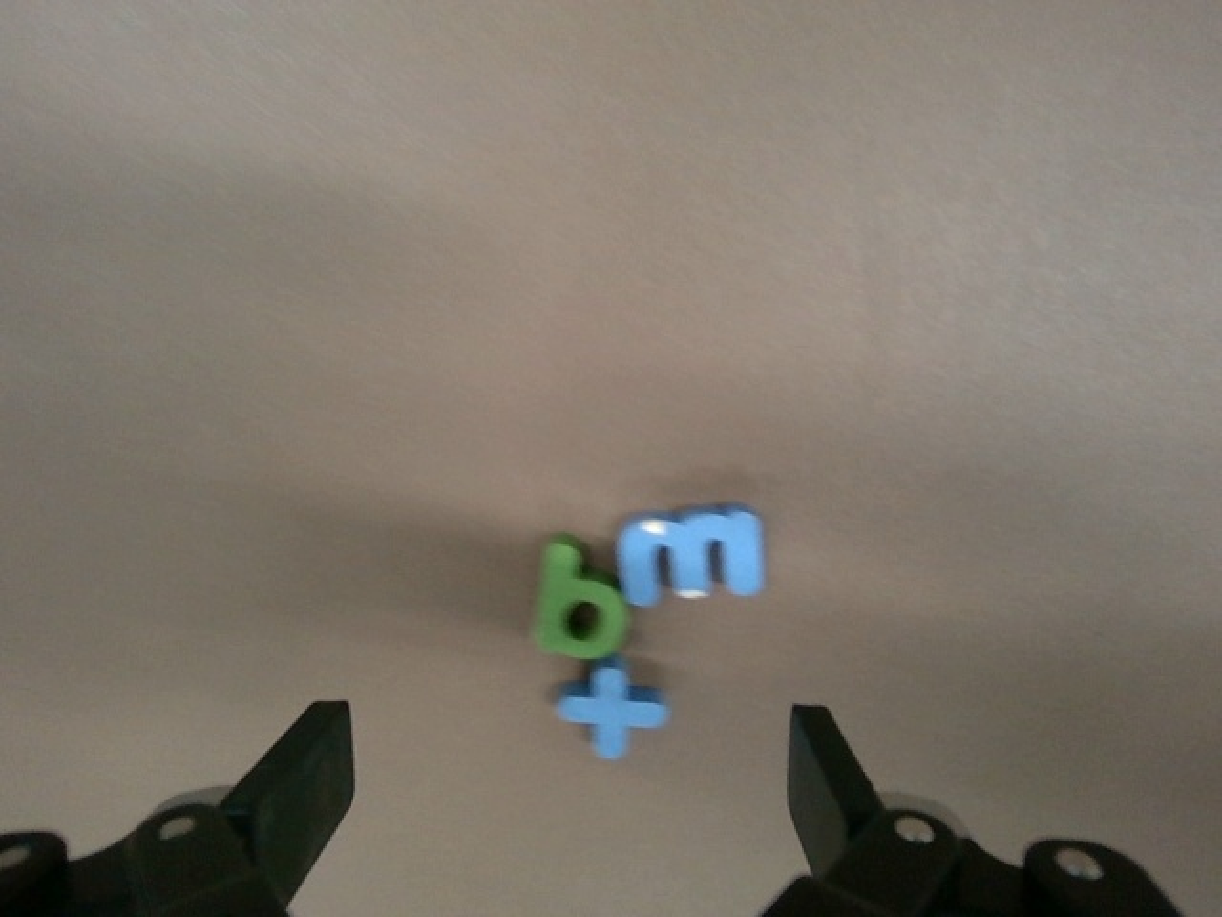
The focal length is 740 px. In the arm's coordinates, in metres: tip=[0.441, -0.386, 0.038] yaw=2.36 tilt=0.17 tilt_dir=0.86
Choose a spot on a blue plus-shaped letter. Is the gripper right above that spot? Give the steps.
Blue plus-shaped letter: at (608, 705)
Where the gripper would land: (577, 660)
Gap right in the picture ≈ 0.008 m
Gap up in the picture ≈ -0.015 m
Picture right, in the arm's axes = (cos(yaw), sin(yaw)) = (cos(2.36), sin(2.36)) = (-0.710, 0.704)
Picture up, in the arm's axes = (-sin(yaw), cos(yaw)) = (-0.704, -0.710)
Move = gap right * picture right + gap up * picture up = 0.008 * (-0.710, 0.704) + (-0.015) * (-0.704, -0.710) = (0.005, 0.016) m
Target = tip + move = (0.441, -0.386) + (0.005, 0.016) = (0.446, -0.370) m
Length of the move = sqrt(0.005^2 + 0.016^2) = 0.017 m
Lined up (within 0.02 m)? 0.017 < 0.02, so yes
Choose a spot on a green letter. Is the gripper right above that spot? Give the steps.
Green letter: at (583, 612)
Where the gripper would land: (577, 660)
Gap right in the picture ≈ 0.002 m
Gap up in the picture ≈ 0.011 m
Picture right, in the arm's axes = (cos(yaw), sin(yaw)) = (cos(2.36), sin(2.36)) = (-0.710, 0.704)
Picture up, in the arm's axes = (-sin(yaw), cos(yaw)) = (-0.704, -0.710)
Move = gap right * picture right + gap up * picture up = 0.002 * (-0.710, 0.704) + 0.011 * (-0.704, -0.710) = (-0.009, -0.006) m
Target = tip + move = (0.441, -0.386) + (-0.009, -0.006) = (0.432, -0.392) m
Length of the move = sqrt((-0.009)^2 + (-0.006)^2) = 0.011 m
Lined up (within 0.02 m)? 0.011 < 0.02, so yes
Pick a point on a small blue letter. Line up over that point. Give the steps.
Small blue letter: at (690, 533)
Where the gripper would land: (577, 660)
Gap right in the picture ≈ 0.031 m
Gap up in the picture ≈ 0.036 m
Picture right, in the arm's axes = (cos(yaw), sin(yaw)) = (cos(2.36), sin(2.36)) = (-0.710, 0.704)
Picture up, in the arm's axes = (-sin(yaw), cos(yaw)) = (-0.704, -0.710)
Move = gap right * picture right + gap up * picture up = 0.031 * (-0.710, 0.704) + 0.036 * (-0.704, -0.710) = (-0.047, -0.004) m
Target = tip + move = (0.441, -0.386) + (-0.047, -0.004) = (0.394, -0.390) m
Length of the move = sqrt((-0.047)^2 + (-0.004)^2) = 0.047 m
Lined up to begin with (within 0.02 m)? 0.047 >= 0.02, so no
